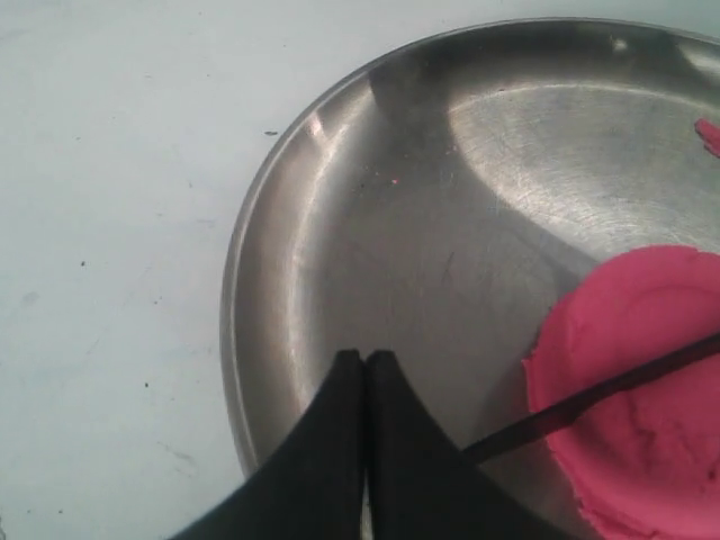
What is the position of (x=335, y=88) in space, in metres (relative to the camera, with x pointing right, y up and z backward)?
(-0.008, 0.054, -0.192)

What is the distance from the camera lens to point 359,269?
160 millimetres

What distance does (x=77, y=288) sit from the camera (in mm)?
154

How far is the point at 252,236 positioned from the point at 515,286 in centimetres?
7.7

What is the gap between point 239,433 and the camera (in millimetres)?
126

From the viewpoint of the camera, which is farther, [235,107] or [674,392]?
[235,107]

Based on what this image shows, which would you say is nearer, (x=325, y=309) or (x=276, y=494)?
(x=276, y=494)

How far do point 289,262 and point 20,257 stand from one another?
77mm

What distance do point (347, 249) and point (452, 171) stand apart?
0.049 meters

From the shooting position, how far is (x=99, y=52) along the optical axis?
0.221 meters

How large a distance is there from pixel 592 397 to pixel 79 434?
4.50 inches

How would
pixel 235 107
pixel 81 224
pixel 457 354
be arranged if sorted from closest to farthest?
pixel 457 354 → pixel 81 224 → pixel 235 107

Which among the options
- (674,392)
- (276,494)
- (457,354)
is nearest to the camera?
(276,494)

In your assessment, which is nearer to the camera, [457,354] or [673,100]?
[457,354]

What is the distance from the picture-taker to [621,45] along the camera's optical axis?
220mm

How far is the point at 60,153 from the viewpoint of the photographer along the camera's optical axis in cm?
18.6

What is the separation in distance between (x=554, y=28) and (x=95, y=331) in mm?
195

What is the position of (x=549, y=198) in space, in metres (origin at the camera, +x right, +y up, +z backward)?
(0.062, 0.015, -0.181)

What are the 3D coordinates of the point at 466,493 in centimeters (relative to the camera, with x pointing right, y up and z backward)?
(1.3, -3.0, -6.8)

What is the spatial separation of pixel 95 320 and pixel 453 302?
9.7cm

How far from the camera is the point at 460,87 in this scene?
0.679ft

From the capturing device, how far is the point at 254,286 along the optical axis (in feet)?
0.492

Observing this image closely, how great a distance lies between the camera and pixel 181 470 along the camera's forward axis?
0.125 meters
